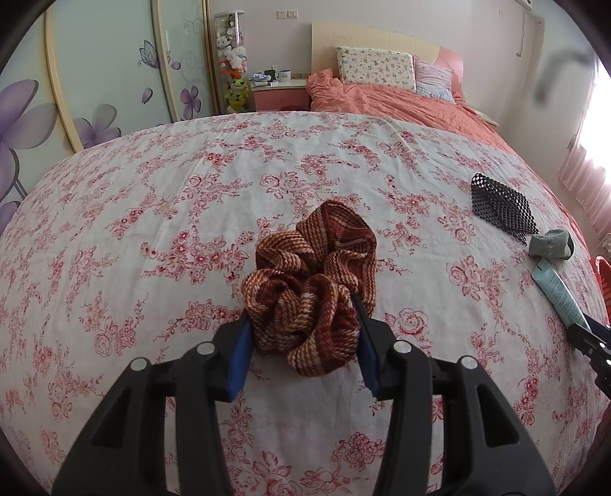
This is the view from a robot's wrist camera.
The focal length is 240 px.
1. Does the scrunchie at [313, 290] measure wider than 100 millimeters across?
no
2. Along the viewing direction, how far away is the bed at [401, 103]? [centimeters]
Around 128.1 centimeters.
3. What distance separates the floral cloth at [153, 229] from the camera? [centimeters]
16.6 centimeters.
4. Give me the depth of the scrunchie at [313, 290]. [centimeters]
Somewhere near 10.2 centimeters.
